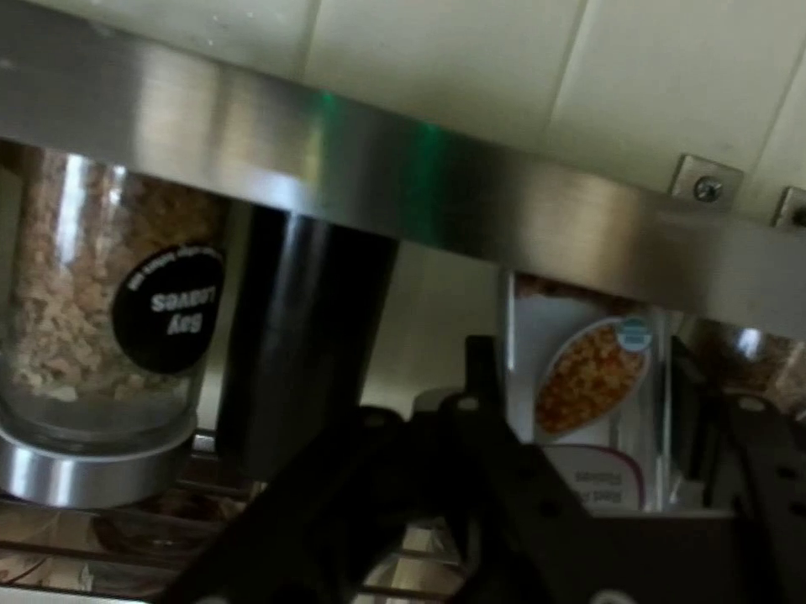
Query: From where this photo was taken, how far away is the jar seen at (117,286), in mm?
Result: 126 millimeters
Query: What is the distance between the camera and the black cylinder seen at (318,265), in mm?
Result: 149 millimeters
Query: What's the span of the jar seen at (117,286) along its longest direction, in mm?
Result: 74 millimeters
